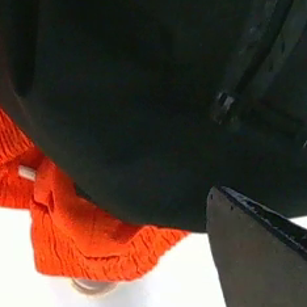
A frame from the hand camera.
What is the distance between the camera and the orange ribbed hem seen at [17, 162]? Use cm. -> I'd estimate 25.4cm.
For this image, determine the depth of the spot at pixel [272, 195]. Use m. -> It's 0.217m away.
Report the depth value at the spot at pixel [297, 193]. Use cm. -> Depth: 21.7cm.
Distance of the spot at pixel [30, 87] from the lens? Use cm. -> I'd say 19.2cm.
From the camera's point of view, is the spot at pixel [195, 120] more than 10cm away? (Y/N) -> Y
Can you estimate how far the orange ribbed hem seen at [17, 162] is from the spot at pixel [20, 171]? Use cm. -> I get 0.6cm.
